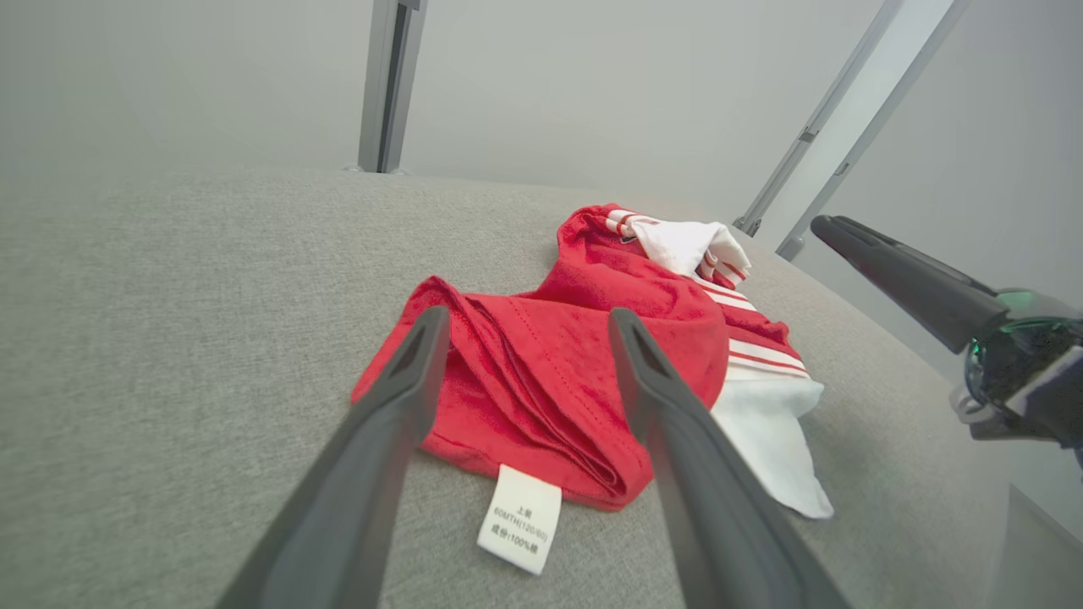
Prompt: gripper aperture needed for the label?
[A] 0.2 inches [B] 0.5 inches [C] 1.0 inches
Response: [C]

